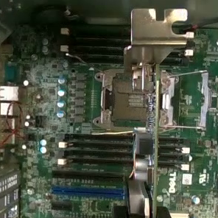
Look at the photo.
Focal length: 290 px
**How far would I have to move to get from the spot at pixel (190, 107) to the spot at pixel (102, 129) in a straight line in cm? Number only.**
11.2

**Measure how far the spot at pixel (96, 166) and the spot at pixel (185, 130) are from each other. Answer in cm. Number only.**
11.9

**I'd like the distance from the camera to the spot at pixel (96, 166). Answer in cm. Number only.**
35.9

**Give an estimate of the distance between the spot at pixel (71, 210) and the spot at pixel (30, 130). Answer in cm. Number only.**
11.3

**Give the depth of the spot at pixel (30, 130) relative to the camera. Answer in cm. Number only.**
36.8

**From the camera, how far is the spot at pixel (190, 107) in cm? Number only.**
35.3

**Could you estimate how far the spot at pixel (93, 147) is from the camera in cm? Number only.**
35.8

